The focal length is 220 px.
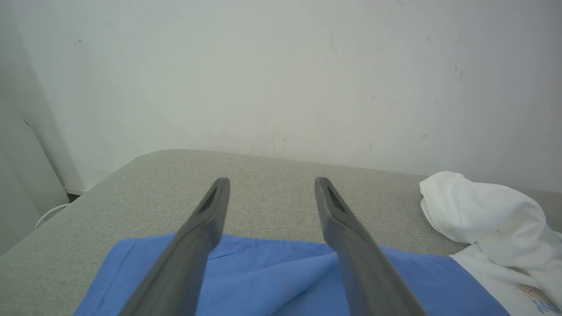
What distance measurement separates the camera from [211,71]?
1.797 ft

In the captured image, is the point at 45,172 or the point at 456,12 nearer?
the point at 456,12

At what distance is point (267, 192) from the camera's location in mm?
340

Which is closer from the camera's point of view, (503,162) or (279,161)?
(279,161)

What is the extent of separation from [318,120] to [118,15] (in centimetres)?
55.7

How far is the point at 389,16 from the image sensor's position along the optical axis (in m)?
0.445

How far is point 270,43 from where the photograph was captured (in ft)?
1.641

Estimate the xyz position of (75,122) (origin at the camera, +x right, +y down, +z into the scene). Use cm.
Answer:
(-65.3, -9.9, 67.2)

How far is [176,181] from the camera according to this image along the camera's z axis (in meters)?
0.364

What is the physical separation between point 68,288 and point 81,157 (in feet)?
2.427

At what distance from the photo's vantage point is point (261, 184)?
0.362 m

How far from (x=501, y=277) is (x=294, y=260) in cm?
22.1

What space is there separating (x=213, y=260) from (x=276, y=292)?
74mm

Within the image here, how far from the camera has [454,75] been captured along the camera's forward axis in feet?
1.581

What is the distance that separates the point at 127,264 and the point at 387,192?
0.366m

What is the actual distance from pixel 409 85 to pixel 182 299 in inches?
23.36

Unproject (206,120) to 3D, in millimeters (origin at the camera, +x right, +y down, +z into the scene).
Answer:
(-207, -92, 615)

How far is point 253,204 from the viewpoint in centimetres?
31.0

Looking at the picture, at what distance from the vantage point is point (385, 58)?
484 millimetres

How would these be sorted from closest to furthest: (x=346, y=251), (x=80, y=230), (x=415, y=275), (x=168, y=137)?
1. (x=346, y=251)
2. (x=415, y=275)
3. (x=80, y=230)
4. (x=168, y=137)

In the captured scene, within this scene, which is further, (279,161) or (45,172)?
(45,172)

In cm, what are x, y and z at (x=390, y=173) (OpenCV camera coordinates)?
(22.2, 4.1, 43.1)

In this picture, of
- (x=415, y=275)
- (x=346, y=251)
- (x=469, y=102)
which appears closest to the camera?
(x=346, y=251)
